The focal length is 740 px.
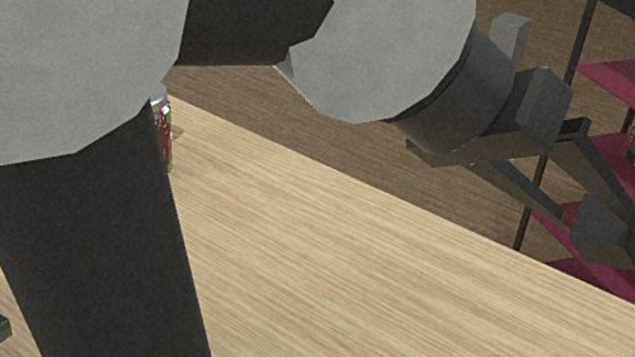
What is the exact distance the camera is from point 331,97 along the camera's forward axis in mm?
370

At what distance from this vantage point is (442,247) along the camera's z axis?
844mm

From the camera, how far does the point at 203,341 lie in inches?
14.58

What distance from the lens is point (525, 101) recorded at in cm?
41.2

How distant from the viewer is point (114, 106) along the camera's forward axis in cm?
23.6

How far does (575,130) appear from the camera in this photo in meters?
0.418

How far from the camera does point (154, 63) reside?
23.5 cm

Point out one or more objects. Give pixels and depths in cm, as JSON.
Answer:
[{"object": "cube", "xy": [607, 236], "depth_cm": 49.8}]
